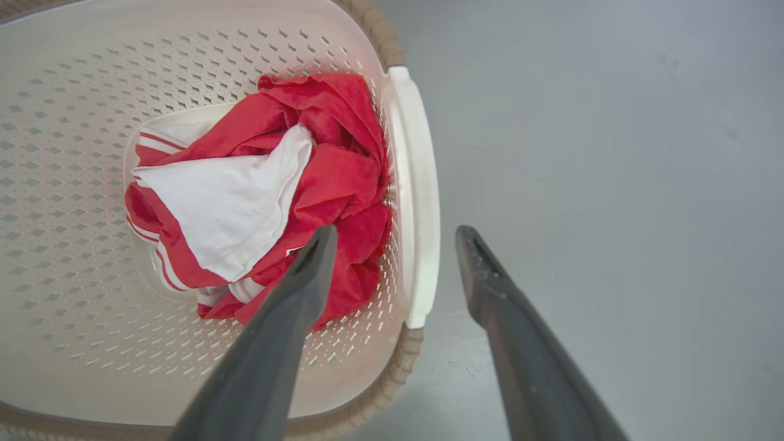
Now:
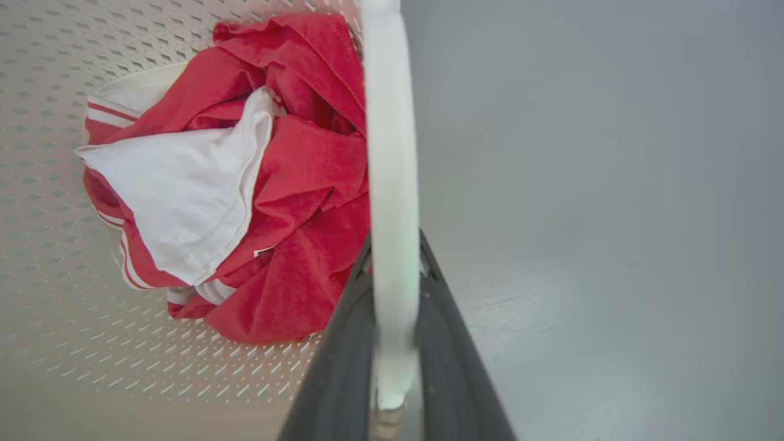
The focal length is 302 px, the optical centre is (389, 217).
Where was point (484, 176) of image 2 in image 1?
[443, 209]
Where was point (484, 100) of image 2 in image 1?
[443, 151]
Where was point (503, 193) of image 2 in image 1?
[458, 223]
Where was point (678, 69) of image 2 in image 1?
[589, 133]
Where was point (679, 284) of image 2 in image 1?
[603, 302]
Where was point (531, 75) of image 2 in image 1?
[478, 134]
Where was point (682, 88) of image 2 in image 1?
[592, 147]
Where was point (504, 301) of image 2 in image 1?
[461, 314]
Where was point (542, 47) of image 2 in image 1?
[486, 114]
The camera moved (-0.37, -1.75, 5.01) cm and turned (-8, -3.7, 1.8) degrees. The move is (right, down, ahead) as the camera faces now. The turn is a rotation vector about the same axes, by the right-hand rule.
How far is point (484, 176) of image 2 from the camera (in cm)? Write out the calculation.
In image 1: (443, 209)
Lens distortion: small
With the camera's turn undone = (443, 209) rotated by (8, 3.7, -1.8) degrees = (463, 164)
Shift in x = 463 - 484 = -21 px
Pixels from centre = 463 - 389 = 74 px
Depth = (focal length * move right - pixels from centre * move ahead) / shift = (302 * (-0.37) - 74 * 5.01) / (-21) = (-111.74 - 370.74) / (-21) = -482.48 / (-21) = 23.0 cm
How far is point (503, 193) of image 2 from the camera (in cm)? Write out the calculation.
In image 1: (458, 223)
Lens distortion: small
With the camera's turn undone = (458, 223) rotated by (8, 3.7, -1.8) degrees = (479, 178)
Shift in x = 479 - 503 = -24 px
Pixels from centre = 479 - 389 = 90 px
Depth = (focal length * move right - pixels from centre * move ahead) / shift = (302 * (-0.37) - 90 * 5.01) / (-24) = (-111.74 - 450.9) / (-24) = -562.64 / (-24) = 23.4 cm
